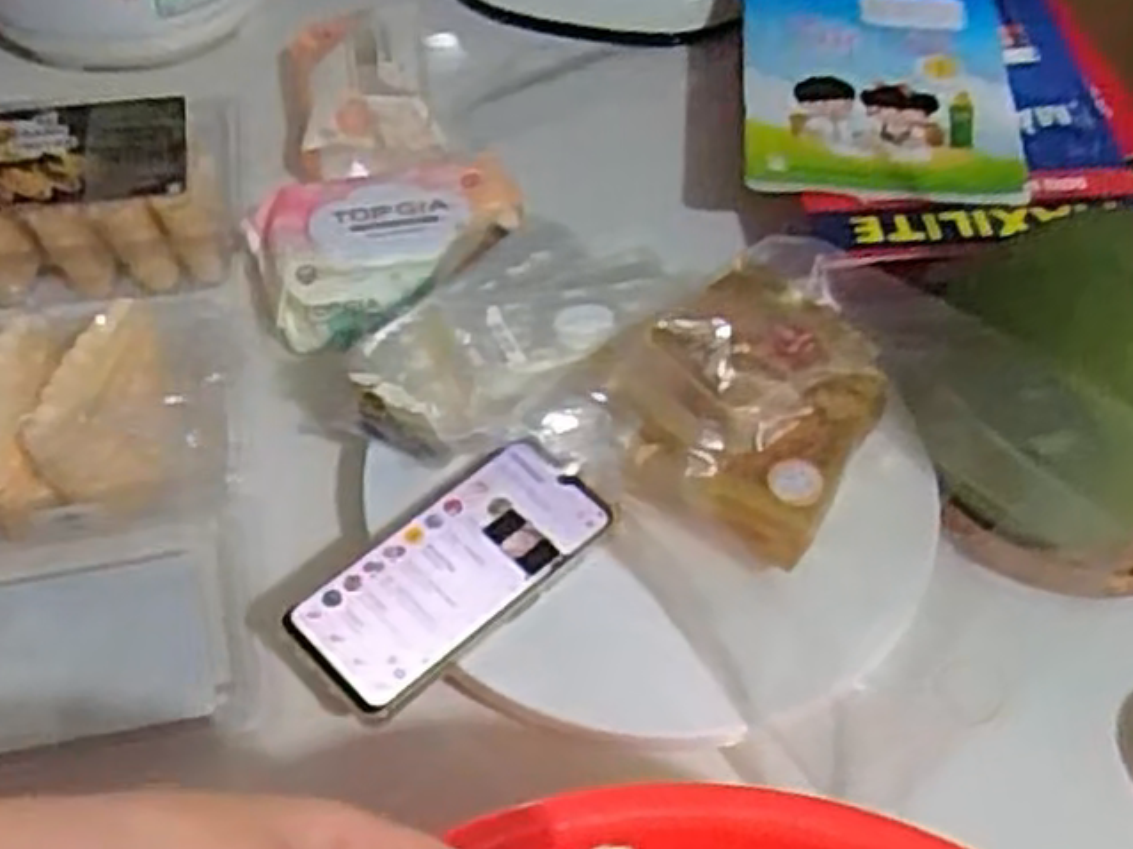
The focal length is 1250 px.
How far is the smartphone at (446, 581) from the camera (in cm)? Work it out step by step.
Opposite edges: (324, 675), (576, 472)
Physical size parallel to the image plane ≈ 16.3 cm
Size in the image = √((576 - 324)² + (675 - 472)²) = 324 px
Depth = focal length × physical size / size in the image = 1250 × 16.3 / 324 = 62.9 cm
